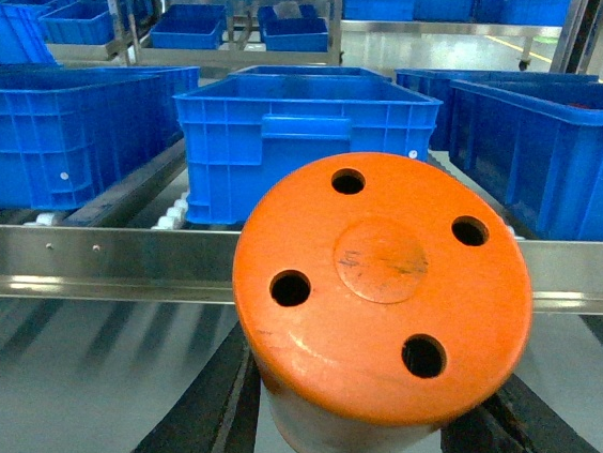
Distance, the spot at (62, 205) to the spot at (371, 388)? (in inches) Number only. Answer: 25
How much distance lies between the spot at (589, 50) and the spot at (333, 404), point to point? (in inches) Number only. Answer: 53
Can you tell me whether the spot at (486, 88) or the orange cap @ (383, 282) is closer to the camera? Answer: orange cap @ (383, 282)
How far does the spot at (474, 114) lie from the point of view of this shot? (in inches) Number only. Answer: 30
